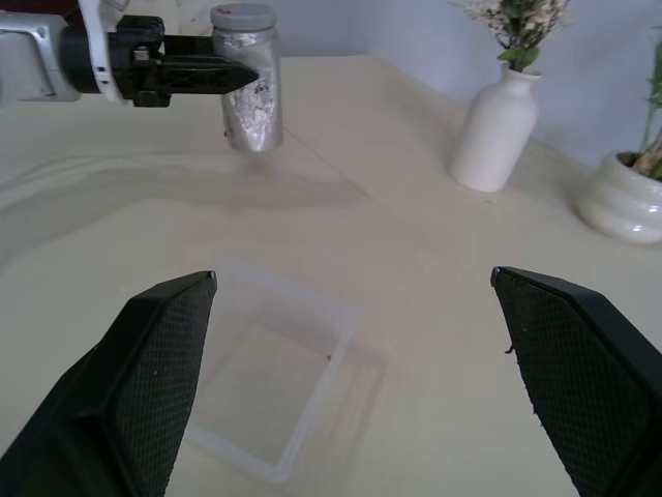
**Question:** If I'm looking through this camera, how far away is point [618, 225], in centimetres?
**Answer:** 46.8

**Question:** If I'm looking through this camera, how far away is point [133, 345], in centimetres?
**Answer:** 6.4

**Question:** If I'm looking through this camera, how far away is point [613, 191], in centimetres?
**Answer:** 46.3

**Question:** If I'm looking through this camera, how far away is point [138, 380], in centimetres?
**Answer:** 6.2

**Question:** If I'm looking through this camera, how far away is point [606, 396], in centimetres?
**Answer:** 6.3

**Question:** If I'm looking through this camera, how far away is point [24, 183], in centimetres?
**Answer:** 38.4

